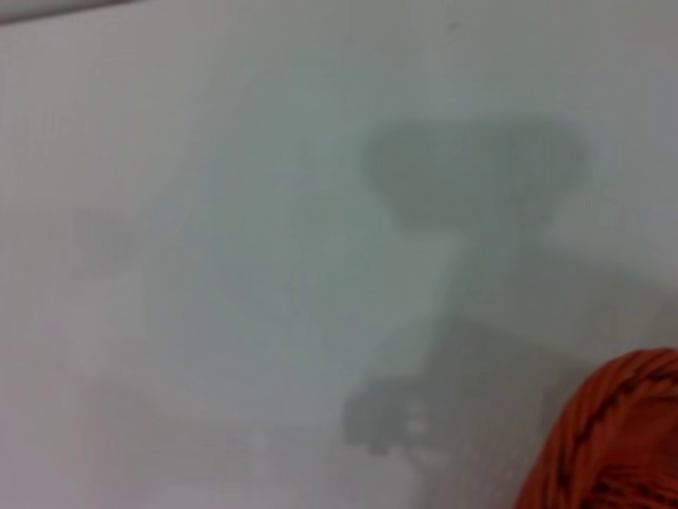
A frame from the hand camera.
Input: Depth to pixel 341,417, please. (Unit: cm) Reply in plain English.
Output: The depth of pixel 341,417 is 29.2 cm.
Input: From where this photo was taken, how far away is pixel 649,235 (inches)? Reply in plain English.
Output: From the viewpoint of this photo, pixel 649,235 is 11.5 in away.
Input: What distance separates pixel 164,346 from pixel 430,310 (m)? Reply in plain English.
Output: The actual distance between pixel 164,346 and pixel 430,310 is close to 0.128 m.
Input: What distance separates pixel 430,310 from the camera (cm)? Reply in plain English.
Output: Relative to the camera, pixel 430,310 sits at a depth of 29.8 cm.
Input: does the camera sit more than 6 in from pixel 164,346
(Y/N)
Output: Y
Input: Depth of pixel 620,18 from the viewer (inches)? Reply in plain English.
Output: From the lens, pixel 620,18 is about 12.6 in away.
